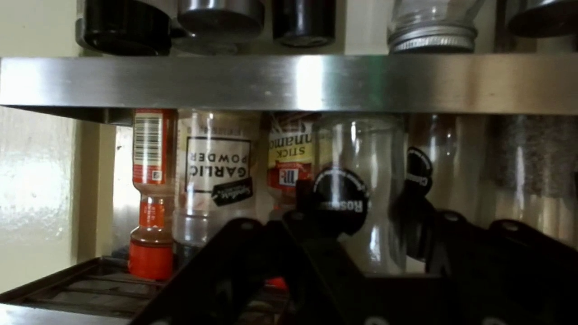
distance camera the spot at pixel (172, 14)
183mm from the camera.
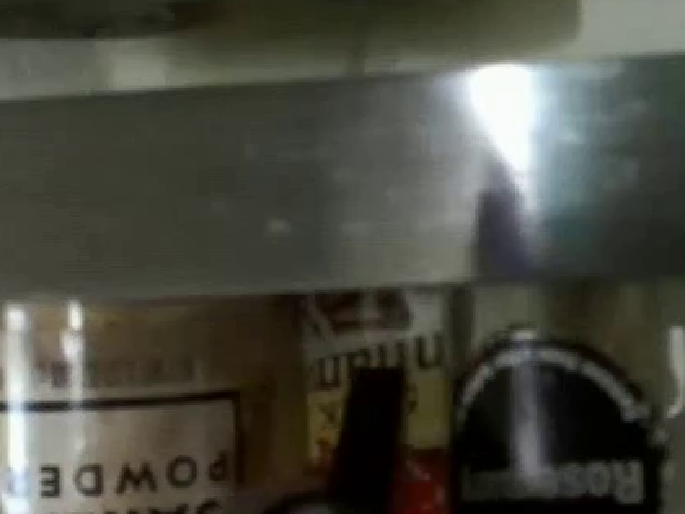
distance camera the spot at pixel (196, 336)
160mm from the camera.
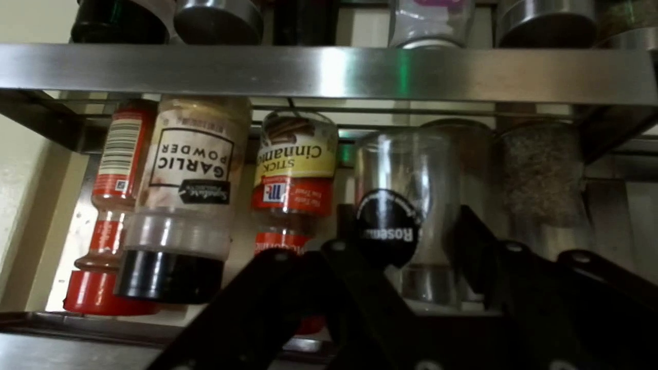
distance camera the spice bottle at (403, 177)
146mm from the camera.
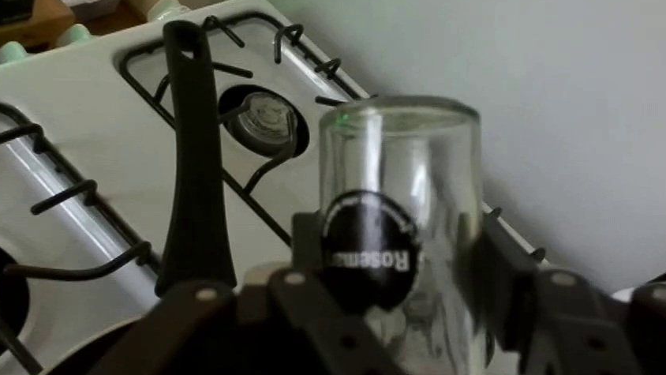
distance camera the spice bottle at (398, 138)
148mm from the camera.
